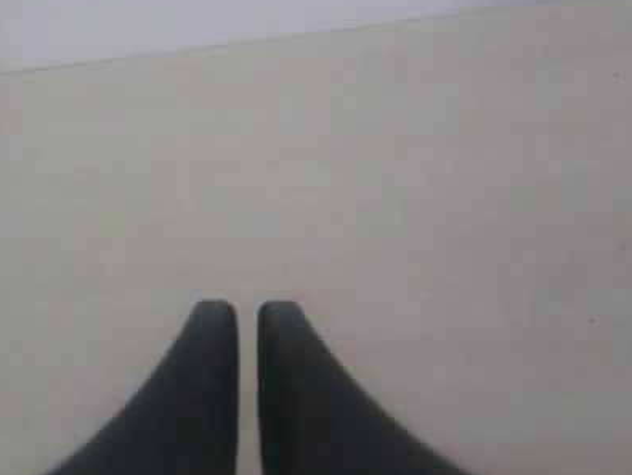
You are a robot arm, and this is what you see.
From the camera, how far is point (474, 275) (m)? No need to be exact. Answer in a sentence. I'd estimate 0.40 metres.
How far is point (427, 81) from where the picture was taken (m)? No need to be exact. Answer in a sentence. Its depth is about 0.57 metres.
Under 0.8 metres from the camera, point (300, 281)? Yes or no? yes
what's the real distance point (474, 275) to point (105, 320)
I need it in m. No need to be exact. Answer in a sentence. I'd say 0.18 metres.
